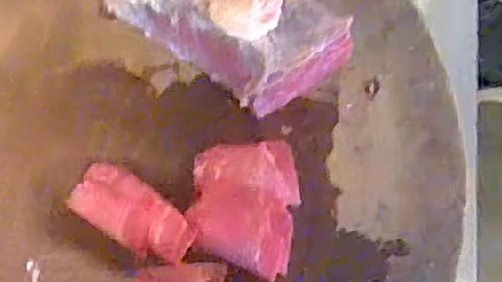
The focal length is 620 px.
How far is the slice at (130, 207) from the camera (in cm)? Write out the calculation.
Opposite edges: (82, 177), (188, 250)
Real span ≈ 7.8 cm
Apparent span = sqrt((188 - 82)^2 + (250 - 177)^2) = 129 px
Depth = focal length * real span / apparent span = 620 * 7.8 / 129 = 37.5 cm
